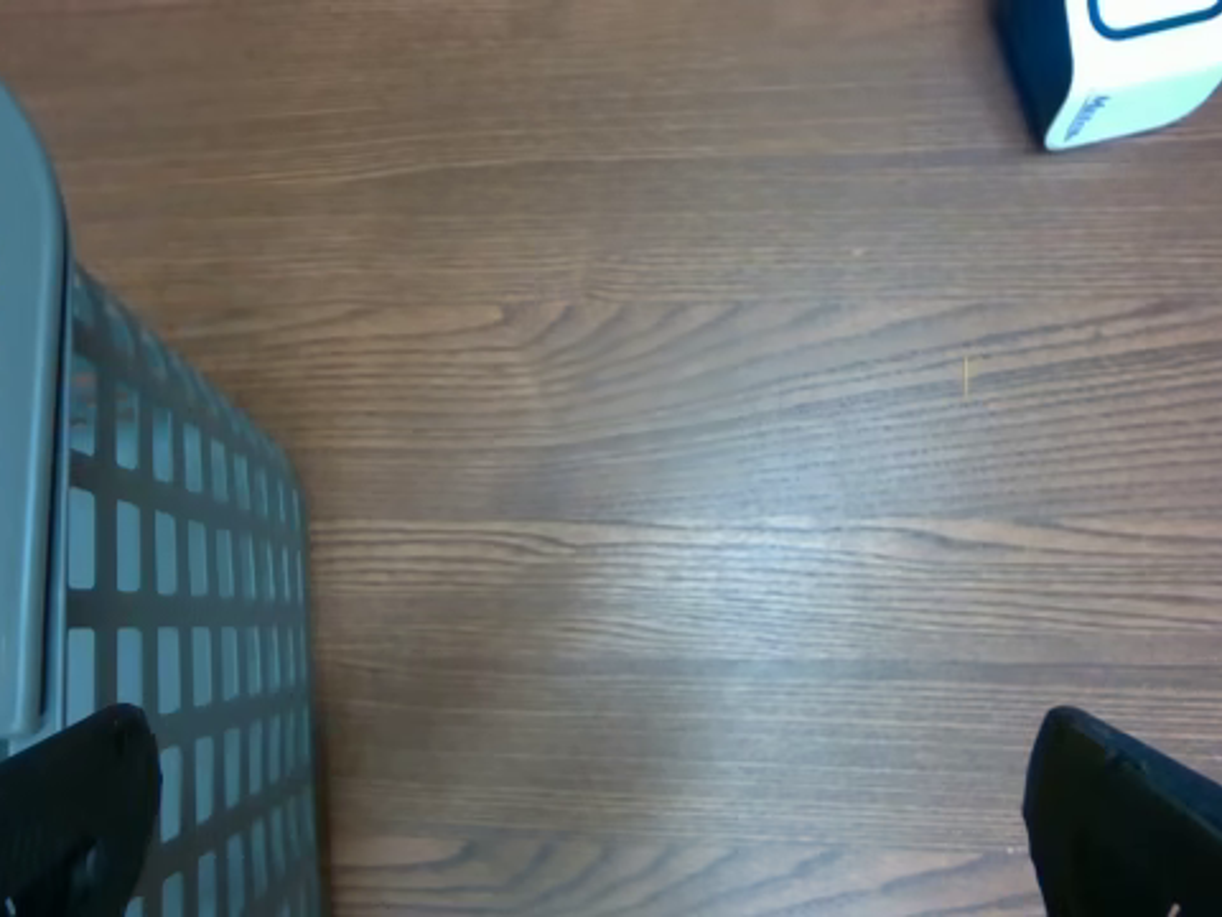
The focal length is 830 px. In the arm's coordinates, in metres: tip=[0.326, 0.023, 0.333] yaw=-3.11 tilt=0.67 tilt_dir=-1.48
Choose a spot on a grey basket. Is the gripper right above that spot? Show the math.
Grey basket: pixel (34, 508)
Going straight down, the gripper lands at: (605, 664)
Offset right in the image ~ -0.113 m
Offset up in the image ~ 0.038 m
Image right, in the arm's axes = (cos(yaw), sin(yaw)) = (cos(-3.11), sin(-3.11)) = (-1.000, -0.032)
Image up, in the arm's axes = (-sin(yaw), cos(yaw)) = (0.032, -1.000)
Move = offset right * image right + offset up * image up = -0.113 * (-1.000, -0.032) + 0.038 * (0.032, -1.000) = (0.114, -0.034) m
Goal = tip + move = (0.326, 0.023) + (0.114, -0.034) = (0.440, -0.011) m
Length of the move = sqrt(0.114**2 + (-0.034)**2) = 0.119 m
Lined up (within 0.02 m)? 0.119 >= 0.02, so no
